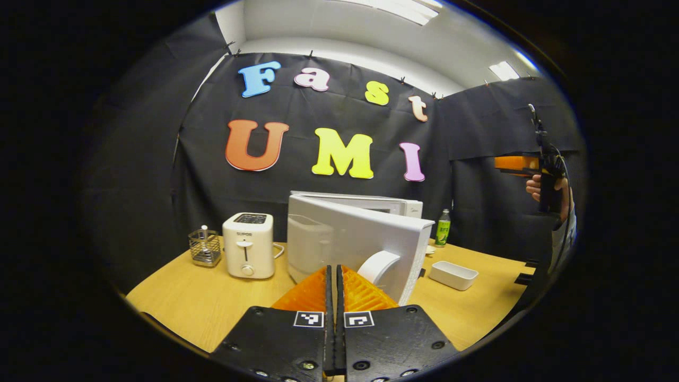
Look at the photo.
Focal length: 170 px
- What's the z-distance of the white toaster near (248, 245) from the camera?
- 33.0 cm
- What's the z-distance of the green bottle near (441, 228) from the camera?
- 67.4 cm
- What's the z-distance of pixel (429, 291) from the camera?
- 32.1 cm
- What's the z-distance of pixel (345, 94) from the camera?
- 89.3 cm
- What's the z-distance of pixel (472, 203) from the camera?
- 96.8 cm
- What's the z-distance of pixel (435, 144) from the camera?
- 111.1 cm
